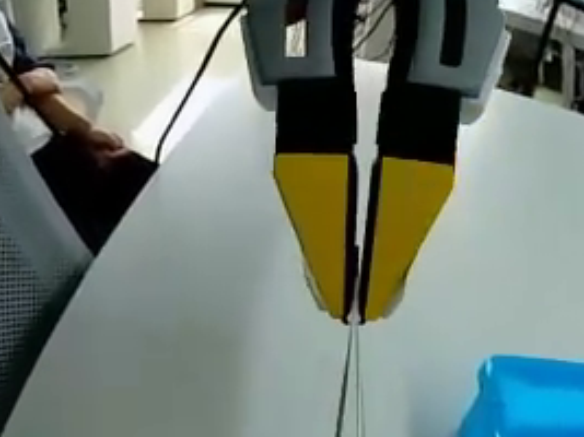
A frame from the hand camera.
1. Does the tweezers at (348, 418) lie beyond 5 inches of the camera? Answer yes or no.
Yes
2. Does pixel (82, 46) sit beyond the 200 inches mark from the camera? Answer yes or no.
No
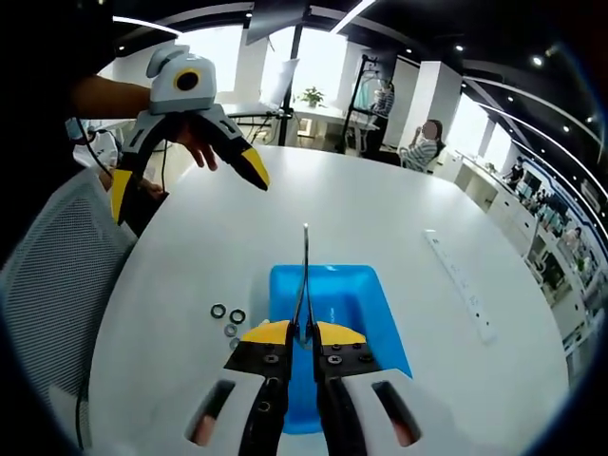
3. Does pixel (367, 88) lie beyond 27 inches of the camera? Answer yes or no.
Yes
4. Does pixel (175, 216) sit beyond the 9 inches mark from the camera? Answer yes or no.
Yes
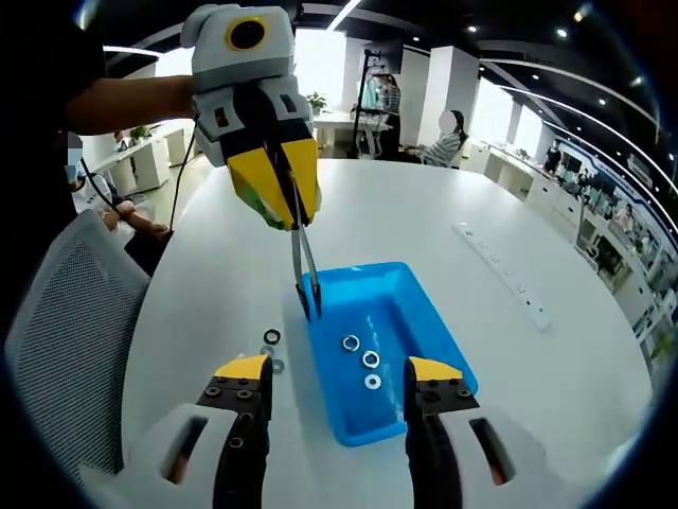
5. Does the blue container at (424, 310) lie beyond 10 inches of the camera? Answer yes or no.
No
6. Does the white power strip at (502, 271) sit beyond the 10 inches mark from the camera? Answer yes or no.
Yes
